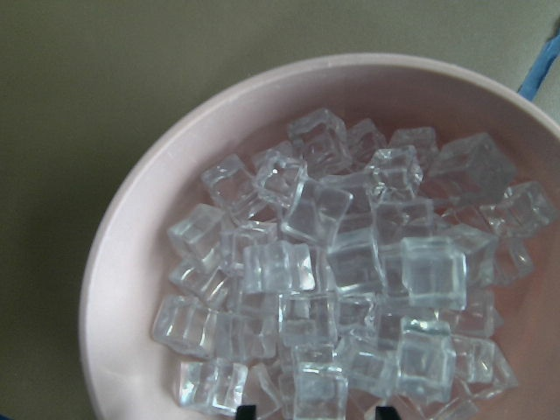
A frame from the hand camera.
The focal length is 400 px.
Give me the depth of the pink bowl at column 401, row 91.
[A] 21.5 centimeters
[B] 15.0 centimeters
[B]
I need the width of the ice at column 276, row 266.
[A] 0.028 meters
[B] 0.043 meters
[A]
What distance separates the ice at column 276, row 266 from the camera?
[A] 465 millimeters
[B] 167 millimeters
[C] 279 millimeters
[B]
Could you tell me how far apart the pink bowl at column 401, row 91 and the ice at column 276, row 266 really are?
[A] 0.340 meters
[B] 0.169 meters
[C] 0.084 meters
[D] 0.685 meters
[C]
